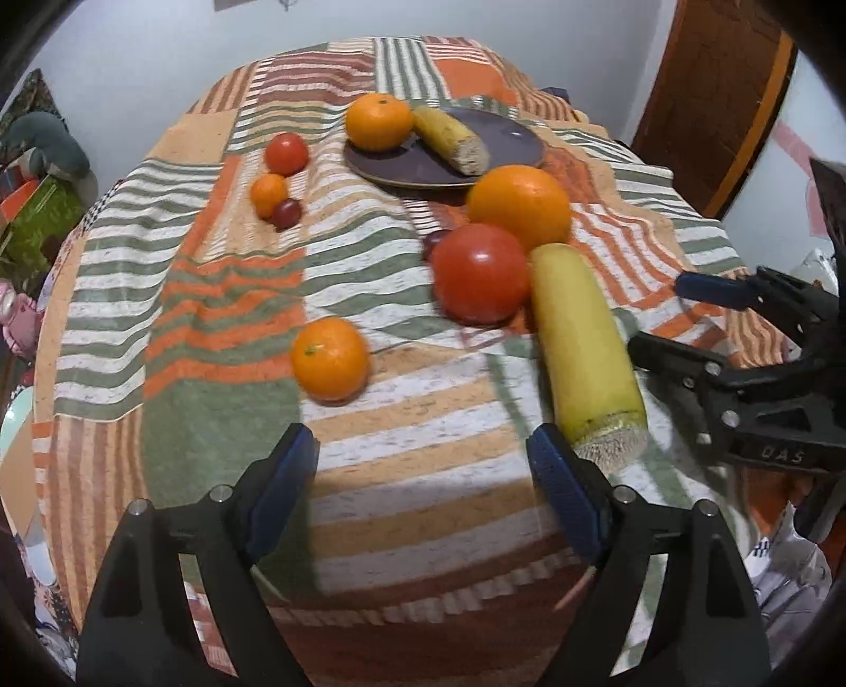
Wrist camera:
**Question:** Determine whether the patterned quilt at x=424, y=562 or the red tomato at x=480, y=266 is closer to the camera.
**Answer:** The patterned quilt.

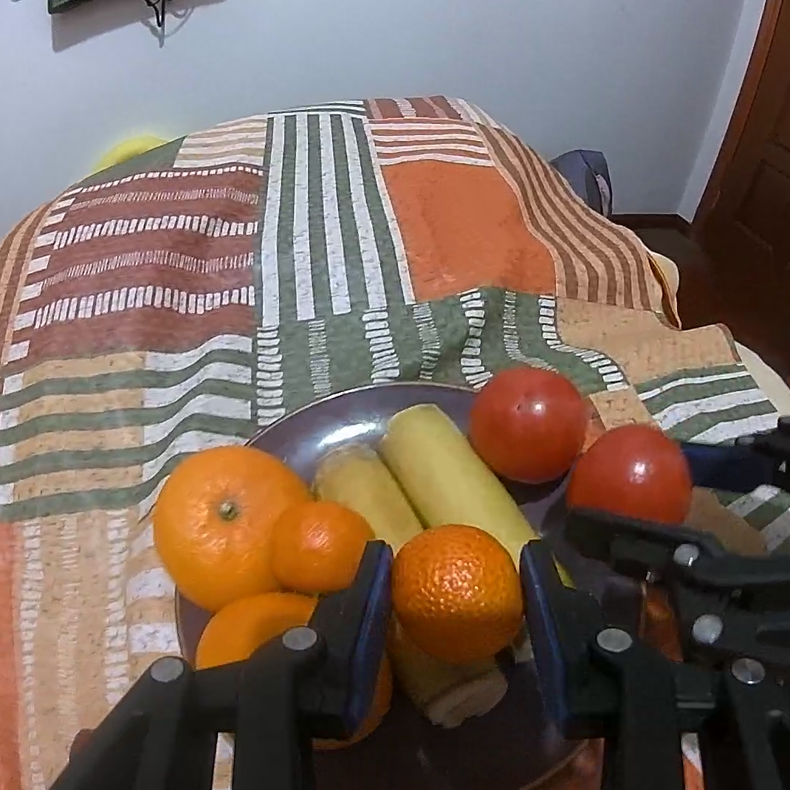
**Question:** Determine whether the dark plate at x=411, y=770 or the small orange at x=456, y=583 is closer to the camera.
**Answer:** The small orange.

